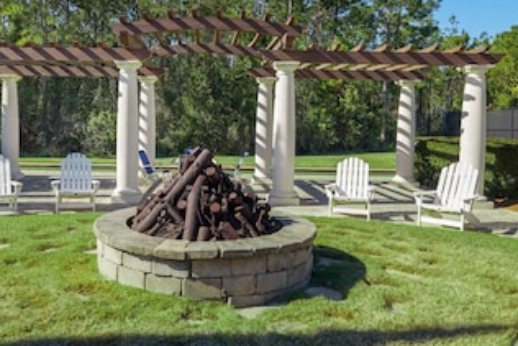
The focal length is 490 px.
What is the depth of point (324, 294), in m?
4.367
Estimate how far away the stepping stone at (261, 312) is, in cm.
393.6
